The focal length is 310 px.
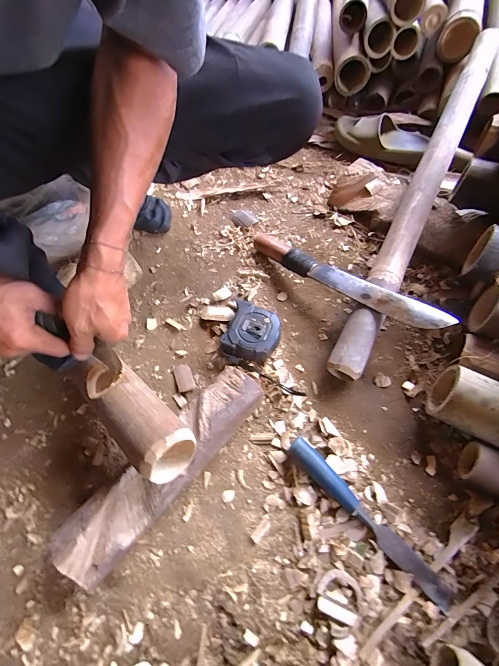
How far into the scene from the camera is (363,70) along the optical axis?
68.3 cm

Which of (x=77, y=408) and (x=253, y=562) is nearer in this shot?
(x=253, y=562)

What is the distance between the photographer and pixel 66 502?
375mm

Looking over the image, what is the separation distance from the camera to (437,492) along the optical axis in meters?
0.377

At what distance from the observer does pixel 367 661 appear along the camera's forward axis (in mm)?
301

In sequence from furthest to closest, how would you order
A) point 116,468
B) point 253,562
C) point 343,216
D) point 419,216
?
1. point 343,216
2. point 419,216
3. point 116,468
4. point 253,562

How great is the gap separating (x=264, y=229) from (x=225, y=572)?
1.832ft

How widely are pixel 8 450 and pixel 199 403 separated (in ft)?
0.885

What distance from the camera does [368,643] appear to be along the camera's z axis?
30.9 cm

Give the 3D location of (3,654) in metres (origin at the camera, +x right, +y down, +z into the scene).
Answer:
(-0.243, 0.317, 0.302)

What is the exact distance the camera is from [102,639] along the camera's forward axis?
312 mm

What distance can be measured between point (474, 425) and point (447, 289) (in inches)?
10.05

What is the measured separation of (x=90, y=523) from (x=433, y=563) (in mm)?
378

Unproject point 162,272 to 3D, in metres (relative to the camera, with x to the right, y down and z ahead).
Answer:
(-0.165, -0.114, 0.578)

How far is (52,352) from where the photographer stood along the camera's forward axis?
13.00 inches

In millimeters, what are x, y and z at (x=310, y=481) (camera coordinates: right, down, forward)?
(76, 183, 378)

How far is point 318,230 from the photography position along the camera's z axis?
0.620 metres

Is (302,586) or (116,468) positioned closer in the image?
(302,586)

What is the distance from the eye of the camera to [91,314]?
0.306 m

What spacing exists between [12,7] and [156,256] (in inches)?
16.03

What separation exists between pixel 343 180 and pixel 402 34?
37.5 centimetres

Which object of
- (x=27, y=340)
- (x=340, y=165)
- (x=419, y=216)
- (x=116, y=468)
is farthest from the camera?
(x=340, y=165)
